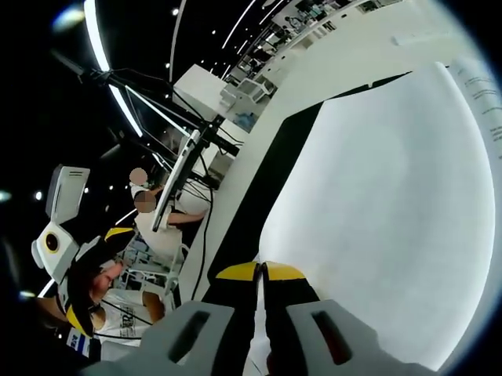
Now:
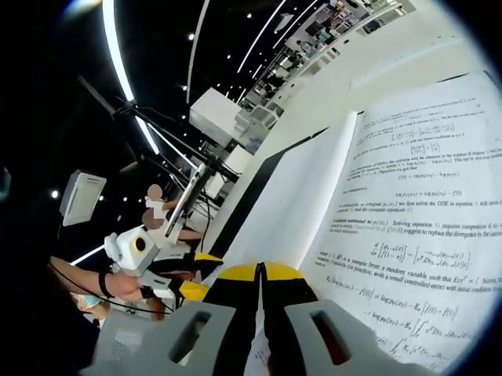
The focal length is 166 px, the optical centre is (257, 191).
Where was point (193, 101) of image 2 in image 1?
[176, 79]
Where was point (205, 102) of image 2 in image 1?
[189, 78]
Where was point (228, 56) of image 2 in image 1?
[213, 32]
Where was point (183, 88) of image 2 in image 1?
[166, 65]
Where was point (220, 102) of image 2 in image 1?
[205, 77]
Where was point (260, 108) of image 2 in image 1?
[247, 81]
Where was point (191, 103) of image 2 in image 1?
[174, 81]
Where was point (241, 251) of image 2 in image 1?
hidden
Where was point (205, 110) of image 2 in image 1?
[190, 87]
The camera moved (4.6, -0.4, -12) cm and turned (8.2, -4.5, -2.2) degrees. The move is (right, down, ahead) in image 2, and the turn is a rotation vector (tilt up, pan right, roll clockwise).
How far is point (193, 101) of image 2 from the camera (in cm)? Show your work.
In image 1: (176, 79)
Lens distortion: too large to triangulate
Depth ≈ 407.9 cm
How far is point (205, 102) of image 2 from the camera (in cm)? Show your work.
In image 1: (189, 78)
Lens distortion: too large to triangulate
Depth ≈ 406.8 cm
